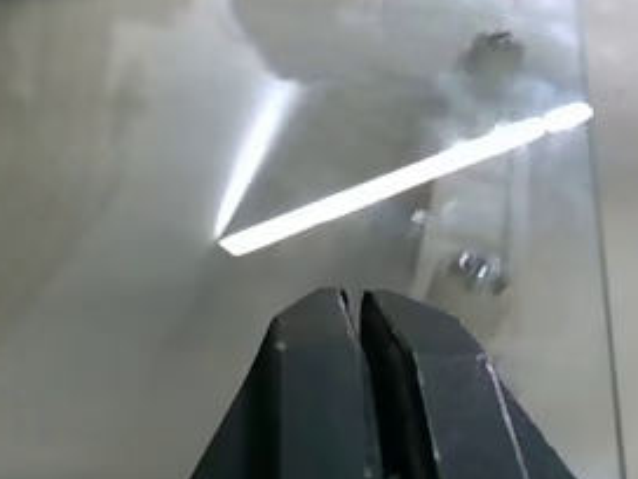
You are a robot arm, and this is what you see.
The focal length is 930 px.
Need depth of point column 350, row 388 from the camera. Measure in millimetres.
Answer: 72
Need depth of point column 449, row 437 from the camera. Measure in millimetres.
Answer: 68
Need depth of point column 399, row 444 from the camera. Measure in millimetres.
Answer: 69
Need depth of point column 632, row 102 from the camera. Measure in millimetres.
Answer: 329
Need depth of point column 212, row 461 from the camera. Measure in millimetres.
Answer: 72
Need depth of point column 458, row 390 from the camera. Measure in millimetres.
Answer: 74
